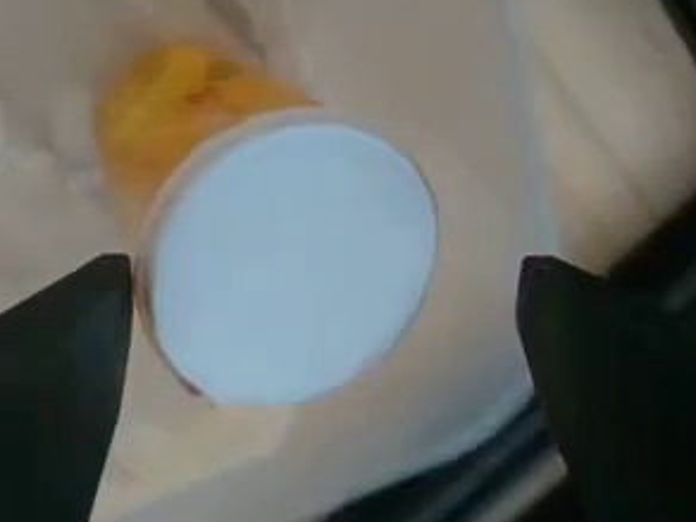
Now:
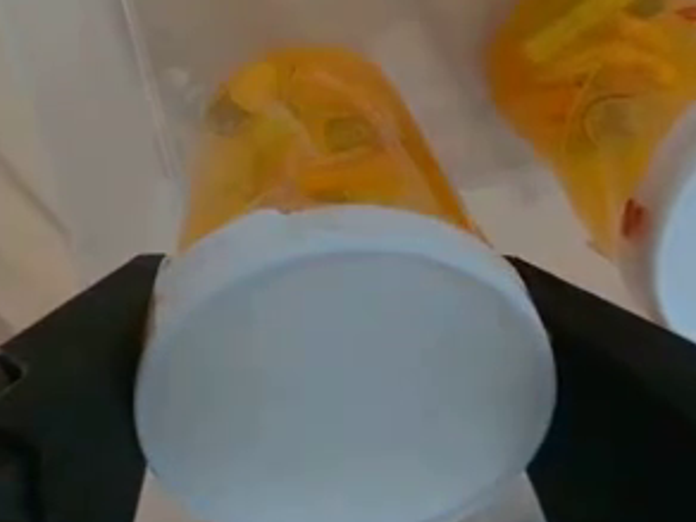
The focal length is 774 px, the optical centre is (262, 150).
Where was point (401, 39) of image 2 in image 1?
[7, 144]
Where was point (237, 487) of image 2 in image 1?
out of view
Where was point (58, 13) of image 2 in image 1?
out of view
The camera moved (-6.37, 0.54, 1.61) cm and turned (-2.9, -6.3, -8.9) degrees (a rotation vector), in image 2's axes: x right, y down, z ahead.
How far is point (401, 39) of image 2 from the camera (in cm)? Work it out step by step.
Match in image 1: (7, 144)
Lens distortion: small
Without the rotation = (7, 144) rotated by (2.9, 6.3, 8.9) degrees = (104, 74)
Disparity in x = 104 − 401 = -297 px
Pixels from centre = 104 − 262 = -158 px
Depth = (focal length × move right − pixels from centre × move ahead) / disparity = (774 × (-6.37) − (-158) × 1.61) / (-297) = (-4930.38 − (-254.38)) / (-297) = -4676 / (-297) = 15.7 cm
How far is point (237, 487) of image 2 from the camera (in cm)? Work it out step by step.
Match in image 1: out of view, so can't triangulate
Estimated depth ≈ 8.1 cm
